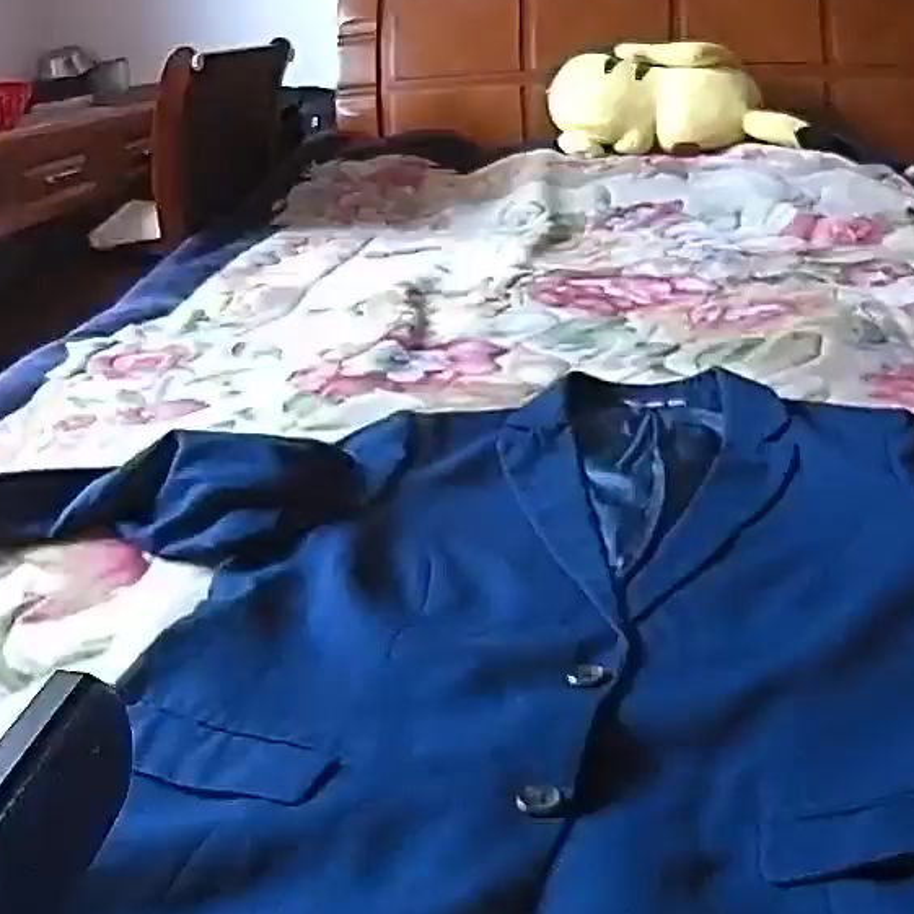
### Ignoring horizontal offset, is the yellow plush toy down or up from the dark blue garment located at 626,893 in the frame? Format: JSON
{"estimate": "up"}

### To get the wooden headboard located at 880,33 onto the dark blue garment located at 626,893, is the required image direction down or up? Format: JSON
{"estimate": "down"}

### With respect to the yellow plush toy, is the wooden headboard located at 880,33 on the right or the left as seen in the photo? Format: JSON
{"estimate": "right"}

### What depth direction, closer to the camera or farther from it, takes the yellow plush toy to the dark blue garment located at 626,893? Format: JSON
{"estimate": "closer"}

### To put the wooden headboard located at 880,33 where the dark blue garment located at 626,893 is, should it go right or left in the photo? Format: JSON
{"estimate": "left"}

